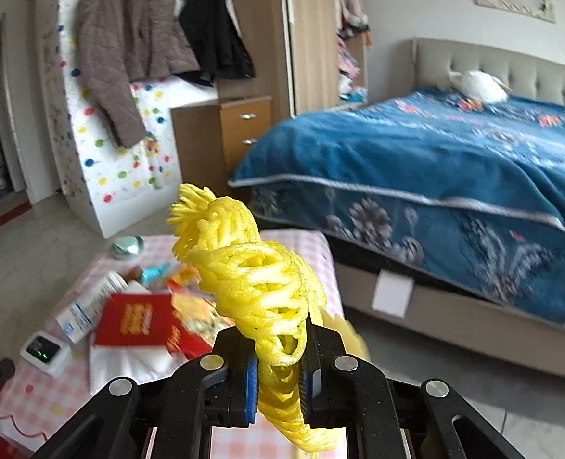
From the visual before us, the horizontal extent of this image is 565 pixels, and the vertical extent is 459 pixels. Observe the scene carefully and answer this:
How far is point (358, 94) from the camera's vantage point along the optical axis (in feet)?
7.49

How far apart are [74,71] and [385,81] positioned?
7.458ft

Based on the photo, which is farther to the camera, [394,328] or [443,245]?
[394,328]

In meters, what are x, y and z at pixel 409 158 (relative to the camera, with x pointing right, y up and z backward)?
(0.229, 0.129, -0.492)

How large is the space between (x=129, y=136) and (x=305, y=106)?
1008 mm

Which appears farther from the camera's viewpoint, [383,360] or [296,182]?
[383,360]

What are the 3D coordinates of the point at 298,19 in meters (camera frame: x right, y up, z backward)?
(0.097, 1.201, -1.385)

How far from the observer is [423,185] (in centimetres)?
47.2

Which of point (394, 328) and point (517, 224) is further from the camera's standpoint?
point (394, 328)

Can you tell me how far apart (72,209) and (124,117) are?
102.0 centimetres

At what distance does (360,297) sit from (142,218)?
138.7 centimetres

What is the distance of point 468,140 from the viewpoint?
59.8 centimetres

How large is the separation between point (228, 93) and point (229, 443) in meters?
1.88

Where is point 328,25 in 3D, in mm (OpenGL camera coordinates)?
(315, 1365, -1629)

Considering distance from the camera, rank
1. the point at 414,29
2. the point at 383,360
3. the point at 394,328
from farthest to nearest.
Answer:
1. the point at 414,29
2. the point at 394,328
3. the point at 383,360

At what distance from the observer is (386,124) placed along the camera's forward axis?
684mm

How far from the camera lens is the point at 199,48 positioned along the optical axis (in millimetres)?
1441

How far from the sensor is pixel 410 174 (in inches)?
19.05

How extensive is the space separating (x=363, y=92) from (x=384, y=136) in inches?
79.05

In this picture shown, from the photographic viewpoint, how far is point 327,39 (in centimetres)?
166.6

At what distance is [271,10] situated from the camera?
130.6 cm

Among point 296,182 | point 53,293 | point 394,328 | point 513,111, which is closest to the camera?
point 296,182

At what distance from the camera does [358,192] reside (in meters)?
0.57
